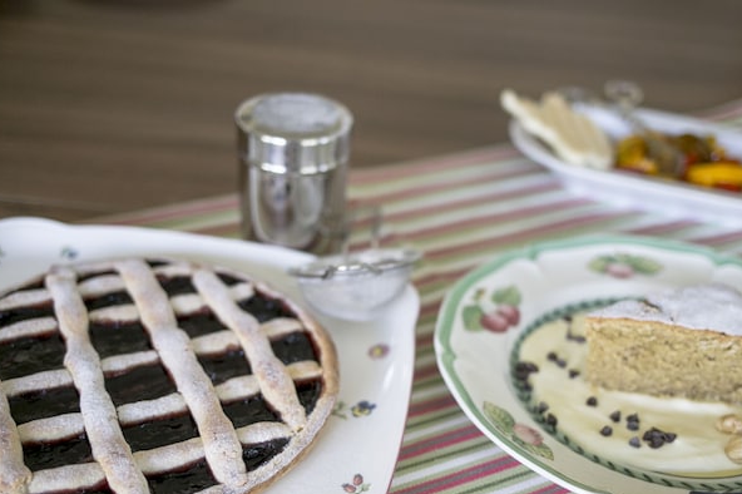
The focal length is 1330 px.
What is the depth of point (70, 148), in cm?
96.2
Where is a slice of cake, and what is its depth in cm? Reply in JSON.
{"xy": [696, 347], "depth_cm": 77.0}
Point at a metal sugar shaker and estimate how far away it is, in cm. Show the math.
Pixel: (293, 168)
Opposite edges: (292, 93), (295, 247)
Span in pixels = √((295 - 292)² + (247 - 93)²) = 154 px
True span ≈ 9.8 cm
Distance = focal length × true span / span in pixels = 1330 × 9.8 / 154 = 84.6 cm
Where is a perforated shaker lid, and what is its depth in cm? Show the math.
Pixel: (293, 132)
Opposite edges: (238, 128), (349, 137)
Span in pixels = √((349 - 238)² + (137 - 128)²) = 111 px
True span ≈ 6.9 cm
Distance = focal length × true span / span in pixels = 1330 × 6.9 / 111 = 82.7 cm
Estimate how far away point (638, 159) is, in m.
0.964
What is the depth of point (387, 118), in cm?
105.6
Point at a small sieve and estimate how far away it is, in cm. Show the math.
Pixel: (356, 277)
Opposite edges: (303, 295), (419, 256)
Span in pixels = √((419 - 303)² + (295 - 256)²) = 122 px
True span ≈ 7.3 cm
Distance = focal length × true span / span in pixels = 1330 × 7.3 / 122 = 79.6 cm
